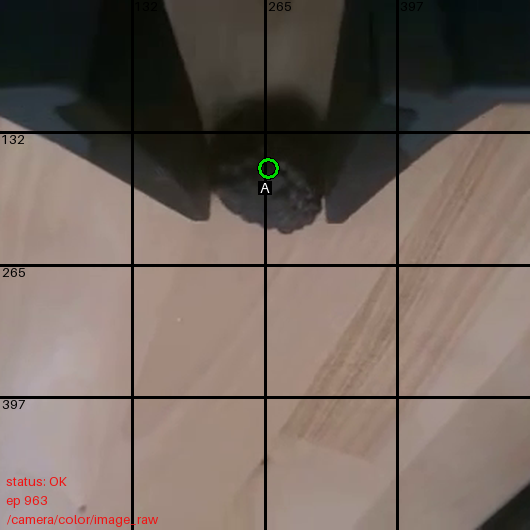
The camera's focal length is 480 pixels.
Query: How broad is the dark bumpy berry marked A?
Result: approximately 2.3 centimetres
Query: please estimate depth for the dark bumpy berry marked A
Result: approximately 9.6 centimetres
